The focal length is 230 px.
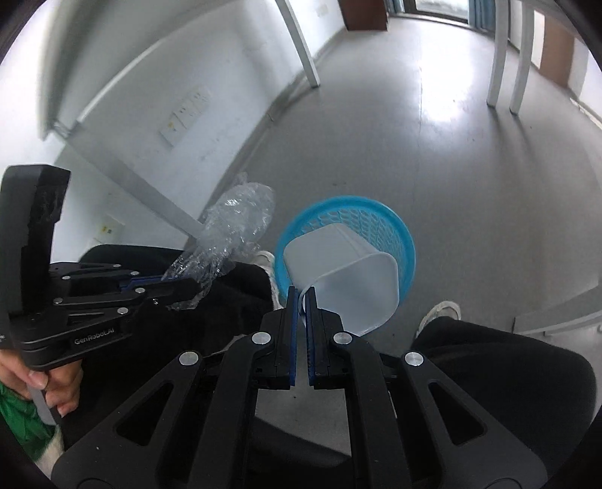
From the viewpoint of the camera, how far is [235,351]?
2.86 inches

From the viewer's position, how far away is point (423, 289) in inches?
22.07

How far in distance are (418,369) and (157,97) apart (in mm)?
826

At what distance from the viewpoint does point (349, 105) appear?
3.186ft

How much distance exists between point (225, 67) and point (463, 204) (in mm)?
1012

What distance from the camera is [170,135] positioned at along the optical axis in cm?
62.0

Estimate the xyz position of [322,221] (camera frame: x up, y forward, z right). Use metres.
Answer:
(0.037, 0.510, 0.051)

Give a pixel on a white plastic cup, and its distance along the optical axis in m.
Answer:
[349, 278], 0.132 m

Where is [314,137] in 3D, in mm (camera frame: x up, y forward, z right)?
(435, 931, 65)

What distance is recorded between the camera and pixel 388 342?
1.755 ft

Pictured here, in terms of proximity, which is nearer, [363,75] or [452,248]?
[452,248]

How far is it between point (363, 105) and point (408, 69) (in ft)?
1.732

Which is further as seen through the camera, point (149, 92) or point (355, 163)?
point (355, 163)

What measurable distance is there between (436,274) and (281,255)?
44.0 cm

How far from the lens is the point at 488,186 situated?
0.602m

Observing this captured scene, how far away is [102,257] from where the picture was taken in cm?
23.6

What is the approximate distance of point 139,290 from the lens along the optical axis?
0.126 m

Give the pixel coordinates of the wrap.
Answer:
[235,218]

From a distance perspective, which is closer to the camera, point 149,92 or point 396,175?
point 149,92
